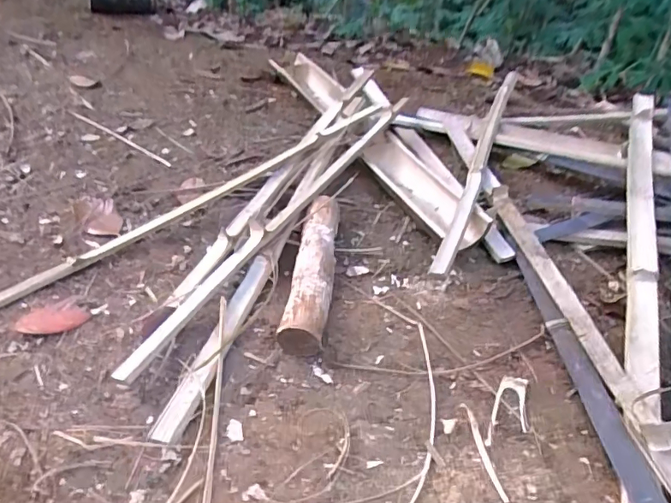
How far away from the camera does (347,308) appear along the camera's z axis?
76.4 cm

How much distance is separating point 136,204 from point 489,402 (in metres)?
0.715

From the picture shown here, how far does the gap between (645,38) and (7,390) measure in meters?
2.472

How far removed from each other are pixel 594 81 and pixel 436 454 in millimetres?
1326

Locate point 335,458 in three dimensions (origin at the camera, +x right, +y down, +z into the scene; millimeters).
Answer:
(0, 246, 579)

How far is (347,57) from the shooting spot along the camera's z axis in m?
1.745

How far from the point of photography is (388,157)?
1019 mm

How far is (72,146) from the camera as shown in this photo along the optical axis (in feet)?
3.730

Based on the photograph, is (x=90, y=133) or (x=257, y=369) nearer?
(x=257, y=369)

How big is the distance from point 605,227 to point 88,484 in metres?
0.874

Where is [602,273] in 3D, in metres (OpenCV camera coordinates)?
(0.442, 0.037, 0.835)

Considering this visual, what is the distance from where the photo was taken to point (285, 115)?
1.308m

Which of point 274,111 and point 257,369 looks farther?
point 274,111

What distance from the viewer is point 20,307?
28.36 inches

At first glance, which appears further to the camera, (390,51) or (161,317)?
(390,51)

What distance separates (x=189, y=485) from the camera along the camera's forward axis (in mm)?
543

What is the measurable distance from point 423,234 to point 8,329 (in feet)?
2.201

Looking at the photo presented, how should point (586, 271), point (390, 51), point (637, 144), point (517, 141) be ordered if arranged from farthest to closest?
point (390, 51)
point (517, 141)
point (637, 144)
point (586, 271)

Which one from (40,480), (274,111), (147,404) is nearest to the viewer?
(40,480)

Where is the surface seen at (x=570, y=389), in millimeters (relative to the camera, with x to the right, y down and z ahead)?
(315, 186, 669)

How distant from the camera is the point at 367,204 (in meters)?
0.976

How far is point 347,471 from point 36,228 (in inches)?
27.38

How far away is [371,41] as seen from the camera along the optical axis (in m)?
1.733
